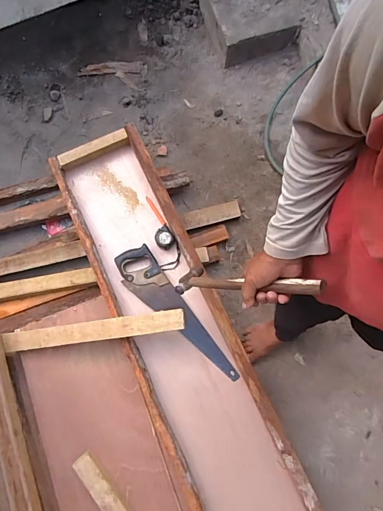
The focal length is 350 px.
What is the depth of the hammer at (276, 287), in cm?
64.2
